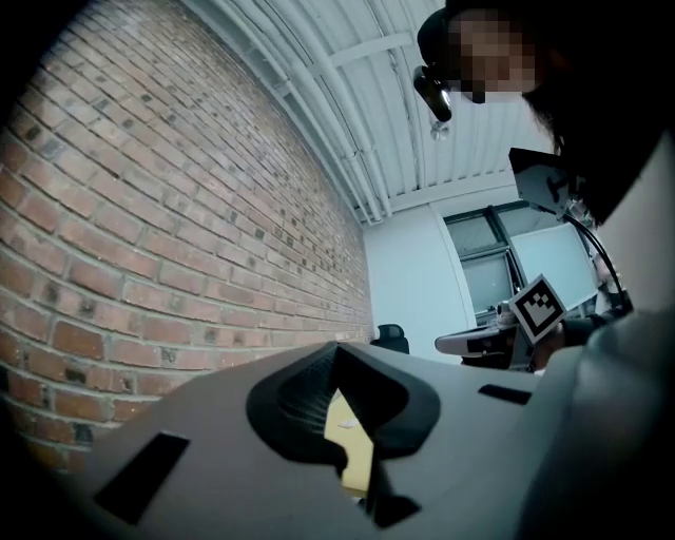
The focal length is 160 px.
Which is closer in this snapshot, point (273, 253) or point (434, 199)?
point (273, 253)

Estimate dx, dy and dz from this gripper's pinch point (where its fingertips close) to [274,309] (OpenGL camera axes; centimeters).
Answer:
(-22.0, -9.8, -42.3)

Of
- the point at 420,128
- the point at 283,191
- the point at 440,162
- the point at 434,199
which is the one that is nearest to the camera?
the point at 283,191

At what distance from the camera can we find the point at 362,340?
132.0 cm

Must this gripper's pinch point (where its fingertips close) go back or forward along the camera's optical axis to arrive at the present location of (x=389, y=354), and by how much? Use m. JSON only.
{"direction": "back", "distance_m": 0.026}

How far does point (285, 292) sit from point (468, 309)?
1859 millimetres

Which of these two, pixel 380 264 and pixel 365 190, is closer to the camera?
pixel 365 190

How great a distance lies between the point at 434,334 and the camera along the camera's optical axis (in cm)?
147.7

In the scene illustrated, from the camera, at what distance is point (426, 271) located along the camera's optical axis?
1748mm

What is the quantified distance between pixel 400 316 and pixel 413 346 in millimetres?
362

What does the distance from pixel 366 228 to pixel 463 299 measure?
159.4 centimetres

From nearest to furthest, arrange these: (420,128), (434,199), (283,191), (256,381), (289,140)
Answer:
(256,381), (283,191), (289,140), (420,128), (434,199)

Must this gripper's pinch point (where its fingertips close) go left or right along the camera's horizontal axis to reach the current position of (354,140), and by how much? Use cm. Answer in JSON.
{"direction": "right", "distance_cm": 17.5}

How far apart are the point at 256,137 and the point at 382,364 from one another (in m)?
0.915

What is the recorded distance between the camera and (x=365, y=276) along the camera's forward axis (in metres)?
1.849

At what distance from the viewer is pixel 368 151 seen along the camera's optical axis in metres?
1.202

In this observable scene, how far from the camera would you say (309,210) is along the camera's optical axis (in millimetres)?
925

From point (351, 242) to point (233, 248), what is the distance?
131.4 cm

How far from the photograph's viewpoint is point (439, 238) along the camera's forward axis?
180.6 cm

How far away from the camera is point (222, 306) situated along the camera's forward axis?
0.362m

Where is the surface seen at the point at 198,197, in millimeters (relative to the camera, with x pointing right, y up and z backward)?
(-374, 190, -339)

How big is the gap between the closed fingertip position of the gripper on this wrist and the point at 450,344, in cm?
20.6

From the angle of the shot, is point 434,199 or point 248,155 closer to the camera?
point 248,155

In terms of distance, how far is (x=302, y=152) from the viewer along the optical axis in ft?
3.254

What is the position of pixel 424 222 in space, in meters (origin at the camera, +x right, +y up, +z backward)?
(1.225, 0.614, -1.968)

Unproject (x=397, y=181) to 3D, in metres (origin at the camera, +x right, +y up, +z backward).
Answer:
(0.850, 1.161, -1.944)

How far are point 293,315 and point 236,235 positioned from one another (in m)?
0.367
